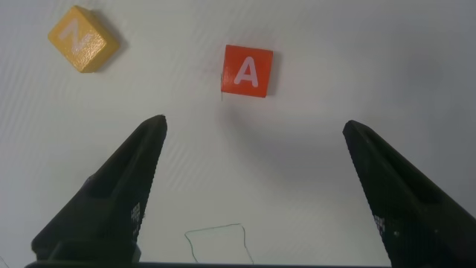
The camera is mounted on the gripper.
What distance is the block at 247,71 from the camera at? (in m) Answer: 0.152
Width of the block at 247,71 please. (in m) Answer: 0.030
